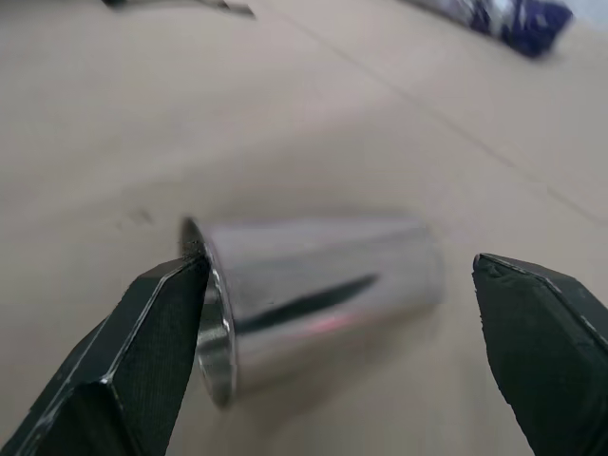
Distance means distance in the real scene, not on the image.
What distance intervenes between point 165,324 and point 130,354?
0.012 metres

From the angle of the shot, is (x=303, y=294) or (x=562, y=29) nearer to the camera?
(x=303, y=294)

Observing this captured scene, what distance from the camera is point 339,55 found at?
0.945 ft

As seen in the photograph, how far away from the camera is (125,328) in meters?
0.063

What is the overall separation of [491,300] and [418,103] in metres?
0.205

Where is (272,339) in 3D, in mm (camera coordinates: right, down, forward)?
(-8, 31, 104)

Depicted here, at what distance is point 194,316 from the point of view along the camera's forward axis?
8.8 centimetres

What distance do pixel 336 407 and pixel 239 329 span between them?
4.1 centimetres

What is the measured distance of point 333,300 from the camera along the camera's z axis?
4.63 inches

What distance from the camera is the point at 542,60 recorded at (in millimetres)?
349

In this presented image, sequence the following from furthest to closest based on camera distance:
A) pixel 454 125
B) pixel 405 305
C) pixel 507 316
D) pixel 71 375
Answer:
pixel 454 125
pixel 405 305
pixel 507 316
pixel 71 375

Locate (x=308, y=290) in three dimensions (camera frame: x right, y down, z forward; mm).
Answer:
(3, 19, 113)

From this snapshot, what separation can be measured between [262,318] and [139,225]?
0.261 ft

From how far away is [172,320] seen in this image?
7.6 centimetres

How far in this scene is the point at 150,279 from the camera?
0.074 m

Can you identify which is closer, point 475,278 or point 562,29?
point 475,278

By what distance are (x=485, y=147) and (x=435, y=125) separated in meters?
0.034

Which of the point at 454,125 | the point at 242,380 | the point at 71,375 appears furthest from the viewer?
the point at 454,125

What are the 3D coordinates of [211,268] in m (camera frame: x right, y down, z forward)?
(-0.024, 0.011, 0.100)

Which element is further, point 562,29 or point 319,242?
point 562,29

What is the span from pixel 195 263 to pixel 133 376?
34 millimetres

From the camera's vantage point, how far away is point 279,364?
0.110 meters

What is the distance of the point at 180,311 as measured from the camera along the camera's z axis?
0.261 feet
